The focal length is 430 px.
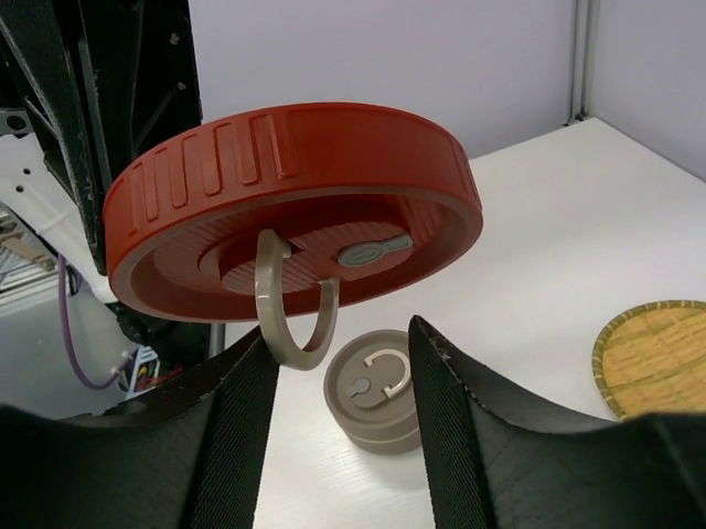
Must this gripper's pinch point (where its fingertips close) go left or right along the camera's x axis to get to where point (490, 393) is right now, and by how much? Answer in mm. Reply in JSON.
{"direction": "right", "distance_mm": 31}

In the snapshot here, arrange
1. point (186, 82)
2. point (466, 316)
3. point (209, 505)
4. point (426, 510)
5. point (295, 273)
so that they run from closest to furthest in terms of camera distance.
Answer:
point (209, 505)
point (295, 273)
point (186, 82)
point (426, 510)
point (466, 316)

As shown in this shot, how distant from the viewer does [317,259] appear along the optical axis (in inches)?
5.36

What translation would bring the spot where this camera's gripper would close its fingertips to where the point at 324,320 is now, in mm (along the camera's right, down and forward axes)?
(-6, -1, 7)

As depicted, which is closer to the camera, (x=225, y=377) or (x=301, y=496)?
(x=225, y=377)

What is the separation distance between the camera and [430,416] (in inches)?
4.26

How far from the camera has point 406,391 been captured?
412mm

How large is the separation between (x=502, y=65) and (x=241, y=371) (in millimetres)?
809

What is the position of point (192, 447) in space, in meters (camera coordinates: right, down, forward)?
(-0.024, 0.027, 0.065)

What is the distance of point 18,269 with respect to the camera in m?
0.943

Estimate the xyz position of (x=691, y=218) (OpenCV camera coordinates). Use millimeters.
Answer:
(430, -63, 542)

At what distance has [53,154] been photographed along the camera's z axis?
165mm

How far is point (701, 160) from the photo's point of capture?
594mm

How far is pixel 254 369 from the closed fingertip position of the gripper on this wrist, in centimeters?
4.8

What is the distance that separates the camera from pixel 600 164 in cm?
66.5

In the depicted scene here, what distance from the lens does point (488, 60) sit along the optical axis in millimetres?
742

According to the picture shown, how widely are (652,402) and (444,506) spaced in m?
0.395

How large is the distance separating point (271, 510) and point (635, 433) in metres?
0.458

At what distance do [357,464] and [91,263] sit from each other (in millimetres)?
361

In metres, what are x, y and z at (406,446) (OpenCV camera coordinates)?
(0.052, 0.172, 0.415)

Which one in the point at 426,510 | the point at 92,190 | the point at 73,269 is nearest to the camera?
the point at 92,190

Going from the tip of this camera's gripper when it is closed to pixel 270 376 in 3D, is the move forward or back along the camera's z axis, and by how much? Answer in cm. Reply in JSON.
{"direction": "back", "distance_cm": 2.2}

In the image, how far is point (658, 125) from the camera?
2.132ft

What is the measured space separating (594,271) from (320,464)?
392 mm

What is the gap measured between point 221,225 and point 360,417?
0.331 meters

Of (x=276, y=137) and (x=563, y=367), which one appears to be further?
(x=563, y=367)

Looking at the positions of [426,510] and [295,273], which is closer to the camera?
[295,273]
